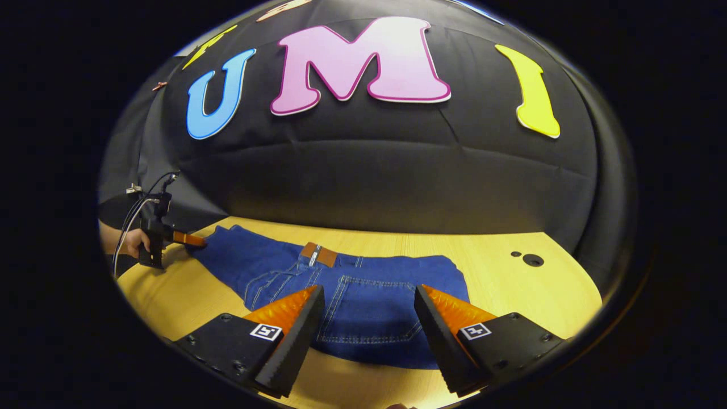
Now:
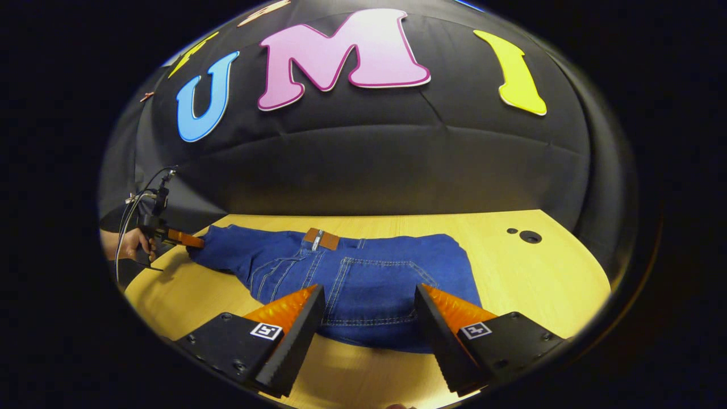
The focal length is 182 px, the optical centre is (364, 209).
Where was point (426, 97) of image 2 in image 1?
[444, 115]
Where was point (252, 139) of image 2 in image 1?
[261, 143]
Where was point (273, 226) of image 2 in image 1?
[275, 234]
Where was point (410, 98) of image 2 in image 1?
[428, 115]
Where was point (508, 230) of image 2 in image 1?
[512, 253]
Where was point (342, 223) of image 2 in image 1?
[346, 237]
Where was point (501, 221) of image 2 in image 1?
[506, 243]
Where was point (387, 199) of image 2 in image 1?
[394, 216]
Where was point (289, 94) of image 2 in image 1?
[305, 100]
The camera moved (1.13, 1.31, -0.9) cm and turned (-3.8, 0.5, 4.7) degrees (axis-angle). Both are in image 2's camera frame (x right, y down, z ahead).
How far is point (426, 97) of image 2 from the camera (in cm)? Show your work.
Same point in image 1: (444, 115)
Lens distortion: too large to triangulate
Estimated depth ≈ 27.9 cm
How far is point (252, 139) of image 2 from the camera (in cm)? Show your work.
Same point in image 1: (261, 143)
Lens distortion: too large to triangulate
Estimated depth ≈ 37.5 cm
